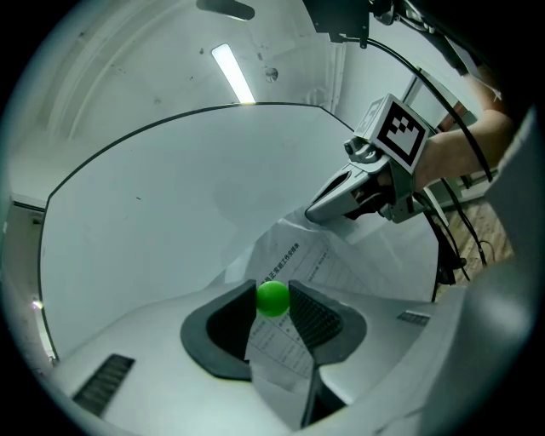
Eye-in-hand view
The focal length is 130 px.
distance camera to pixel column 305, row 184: 23.0 centimetres
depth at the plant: not visible
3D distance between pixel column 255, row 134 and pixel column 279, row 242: 25.4 centimetres
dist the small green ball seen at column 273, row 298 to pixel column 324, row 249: 11.4 centimetres
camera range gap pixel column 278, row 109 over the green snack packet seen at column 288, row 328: green snack packet not found
